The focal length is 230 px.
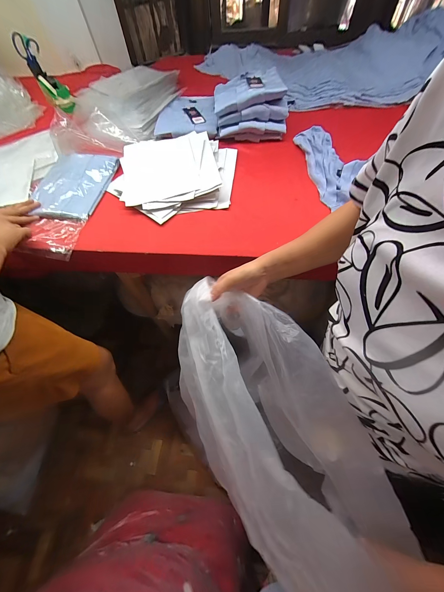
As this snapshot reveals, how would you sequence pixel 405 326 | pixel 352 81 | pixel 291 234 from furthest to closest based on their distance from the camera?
pixel 352 81
pixel 291 234
pixel 405 326

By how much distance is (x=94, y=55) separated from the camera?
1014 millimetres

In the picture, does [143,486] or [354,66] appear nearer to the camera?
[354,66]

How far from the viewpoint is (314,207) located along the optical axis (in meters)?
0.584

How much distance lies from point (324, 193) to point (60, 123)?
2.779 ft

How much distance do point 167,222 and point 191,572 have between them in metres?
0.883

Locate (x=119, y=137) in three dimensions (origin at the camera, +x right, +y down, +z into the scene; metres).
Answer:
(-0.331, -0.512, 0.729)

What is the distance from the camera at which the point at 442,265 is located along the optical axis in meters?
0.174

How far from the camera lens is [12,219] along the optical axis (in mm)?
606

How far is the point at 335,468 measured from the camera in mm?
405

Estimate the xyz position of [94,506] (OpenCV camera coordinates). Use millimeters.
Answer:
(-571, 944, 1017)

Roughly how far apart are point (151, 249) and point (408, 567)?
2.174 feet

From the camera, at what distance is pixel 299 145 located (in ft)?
2.265

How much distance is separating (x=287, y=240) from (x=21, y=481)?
1.517m

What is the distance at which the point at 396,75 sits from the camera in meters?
0.752

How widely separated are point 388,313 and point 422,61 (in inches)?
41.56

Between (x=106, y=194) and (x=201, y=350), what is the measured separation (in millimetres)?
560

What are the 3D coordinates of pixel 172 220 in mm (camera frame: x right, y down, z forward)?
(-131, -198, 594)

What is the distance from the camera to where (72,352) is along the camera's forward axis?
0.612 m

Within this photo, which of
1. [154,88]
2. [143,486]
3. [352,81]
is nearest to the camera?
[352,81]

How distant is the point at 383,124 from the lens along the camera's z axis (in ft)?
2.903

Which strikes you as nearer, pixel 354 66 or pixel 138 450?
pixel 354 66

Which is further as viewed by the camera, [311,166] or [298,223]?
[311,166]
